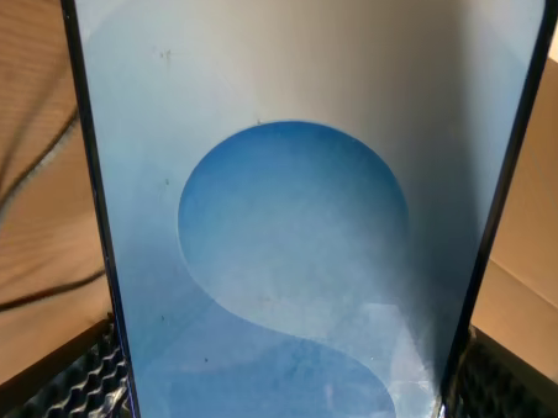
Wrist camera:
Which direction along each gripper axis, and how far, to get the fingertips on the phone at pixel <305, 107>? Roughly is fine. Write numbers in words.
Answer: zero centimetres right, six centimetres up, zero centimetres back
